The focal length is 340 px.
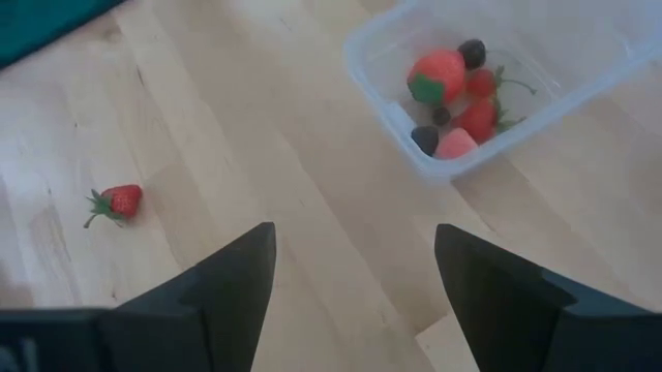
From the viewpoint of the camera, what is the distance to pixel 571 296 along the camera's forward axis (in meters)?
0.061

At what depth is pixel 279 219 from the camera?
294 mm

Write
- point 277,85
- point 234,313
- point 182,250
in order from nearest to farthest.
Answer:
point 234,313 → point 182,250 → point 277,85

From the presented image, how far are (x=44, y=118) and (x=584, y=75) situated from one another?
1.827ft

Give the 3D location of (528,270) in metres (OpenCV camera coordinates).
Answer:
(0.043, 0.019, 0.073)

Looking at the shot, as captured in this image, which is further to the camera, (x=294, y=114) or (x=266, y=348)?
(x=294, y=114)

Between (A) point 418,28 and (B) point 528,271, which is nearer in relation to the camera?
(B) point 528,271

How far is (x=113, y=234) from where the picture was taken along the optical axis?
1.053ft

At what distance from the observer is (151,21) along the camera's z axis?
400mm

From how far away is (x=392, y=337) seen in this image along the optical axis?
251 millimetres

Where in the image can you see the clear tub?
(486, 72)

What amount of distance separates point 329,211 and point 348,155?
0.053 metres

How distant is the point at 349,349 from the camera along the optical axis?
0.254 meters

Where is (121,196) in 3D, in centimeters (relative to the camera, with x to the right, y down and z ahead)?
(-19.4, 1.0, 30.9)

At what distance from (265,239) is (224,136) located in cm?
26.3

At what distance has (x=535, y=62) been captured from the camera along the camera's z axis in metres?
0.290

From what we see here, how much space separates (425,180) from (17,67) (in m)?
0.521

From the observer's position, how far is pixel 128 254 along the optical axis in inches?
12.26
